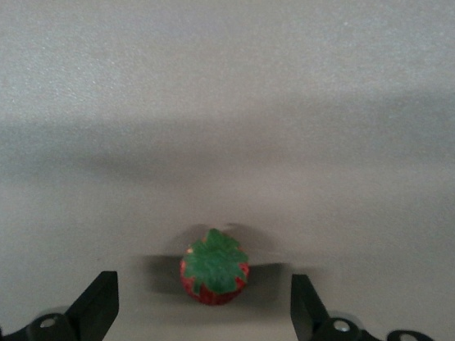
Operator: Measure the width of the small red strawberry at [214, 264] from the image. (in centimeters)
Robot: 2.9 centimeters
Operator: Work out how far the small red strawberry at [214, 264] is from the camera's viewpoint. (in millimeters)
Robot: 134 millimeters
